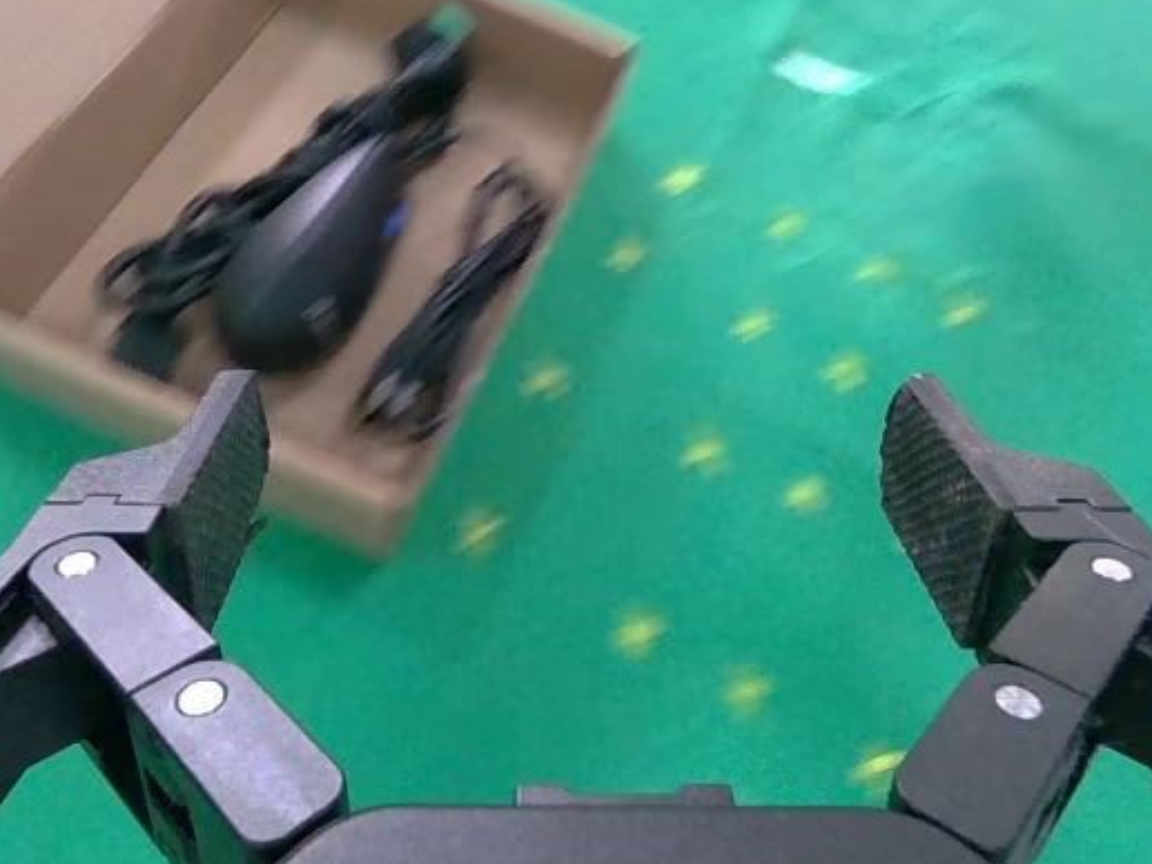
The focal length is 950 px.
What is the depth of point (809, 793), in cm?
30.1
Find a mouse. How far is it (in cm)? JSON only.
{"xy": [301, 275], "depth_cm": 32.4}
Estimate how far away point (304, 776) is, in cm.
7.7
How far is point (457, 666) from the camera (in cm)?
30.0
